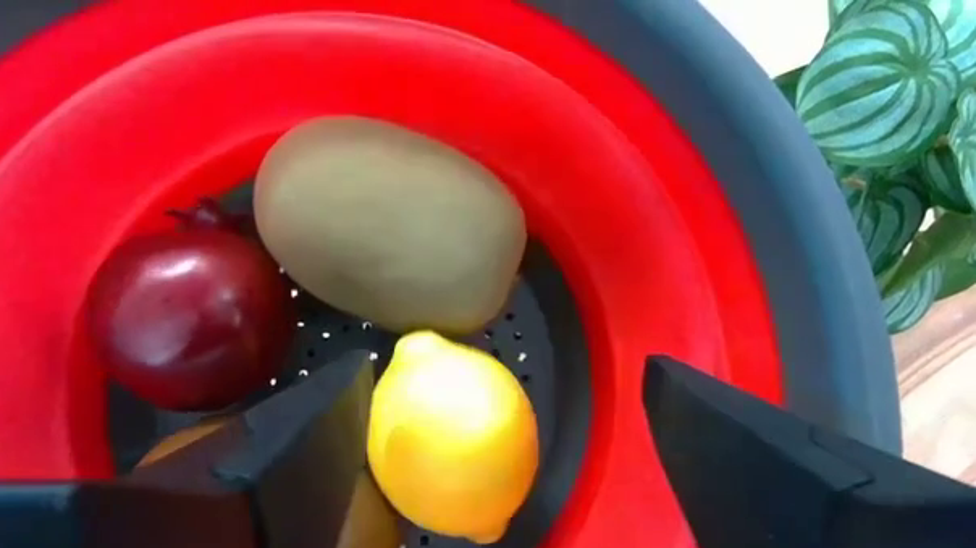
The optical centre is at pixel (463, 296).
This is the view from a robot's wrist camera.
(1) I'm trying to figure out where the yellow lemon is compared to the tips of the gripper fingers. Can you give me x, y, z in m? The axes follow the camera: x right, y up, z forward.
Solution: [-0.012, -0.012, 0.006]
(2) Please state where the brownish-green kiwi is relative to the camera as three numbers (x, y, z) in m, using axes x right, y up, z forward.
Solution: [-0.016, 0.016, 0.118]
